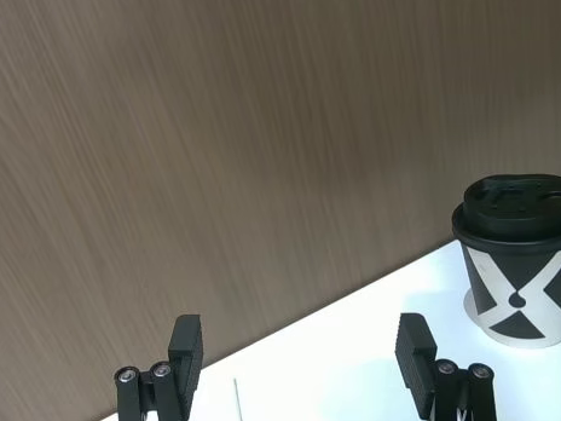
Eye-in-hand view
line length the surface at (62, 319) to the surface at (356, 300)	251 mm
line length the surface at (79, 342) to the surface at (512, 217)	320 mm
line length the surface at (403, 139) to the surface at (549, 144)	207 mm
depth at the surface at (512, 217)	295 mm
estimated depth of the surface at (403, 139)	441 mm
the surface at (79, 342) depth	359 mm
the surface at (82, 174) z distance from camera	331 mm
